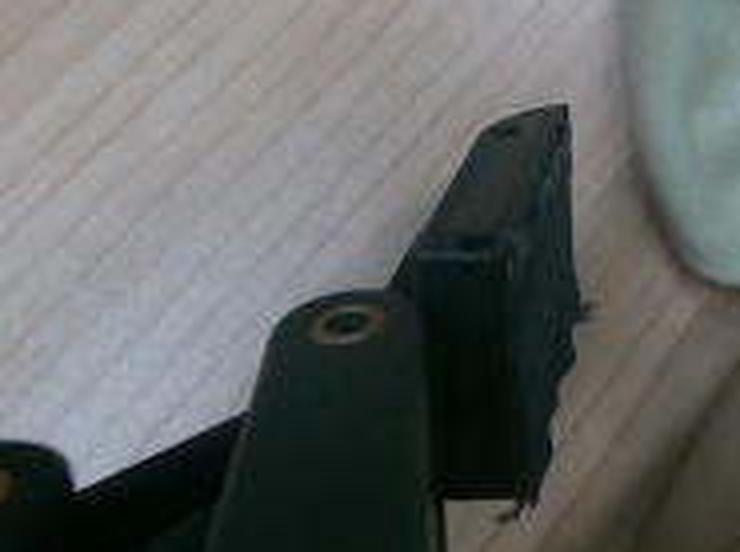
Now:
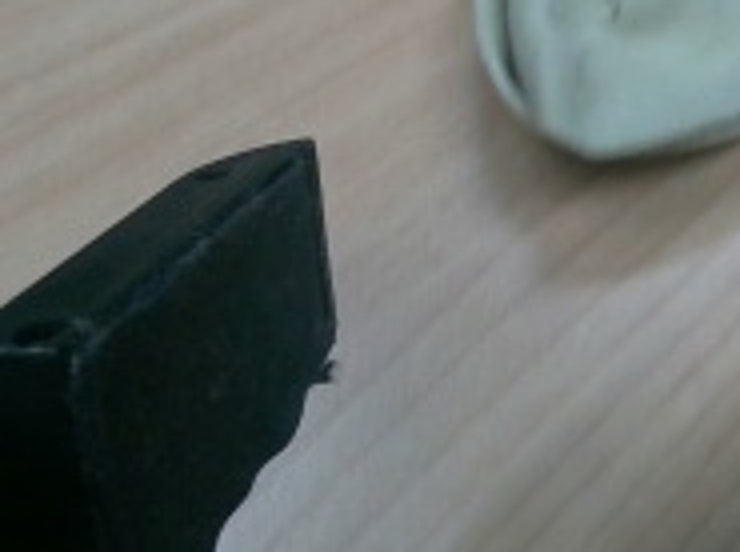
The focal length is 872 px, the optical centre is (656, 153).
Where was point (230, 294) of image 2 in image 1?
on the gripper
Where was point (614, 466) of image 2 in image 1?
[216, 51]
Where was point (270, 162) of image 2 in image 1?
on the gripper
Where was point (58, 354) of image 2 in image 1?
on the gripper
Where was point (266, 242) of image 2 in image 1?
on the gripper
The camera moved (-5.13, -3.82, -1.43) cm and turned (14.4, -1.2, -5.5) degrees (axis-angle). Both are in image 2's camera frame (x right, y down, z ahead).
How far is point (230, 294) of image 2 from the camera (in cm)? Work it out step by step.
Same point in image 1: it moves with the camera, so can't triangulate
Estimated depth ≈ 7.2 cm
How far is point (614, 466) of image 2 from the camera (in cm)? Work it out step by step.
Same point in image 1: (216, 51)
Lens distortion: small
Corrected for the turn = (216, 51) rotated by (-14.4, 1.2, 5.5) degrees = (241, 230)
Shift in x = 241 - 614 = -373 px
Pixels from centre = 241 - 656 = -415 px
Depth = (focal length · move right - pixels from centre · move ahead) / shift = (872 · (-5.13) - (-415) · (-1.43)) / (-373) = (-4473.36 - 593.45) / (-373) = -5066.81 / (-373) = 13.6 cm
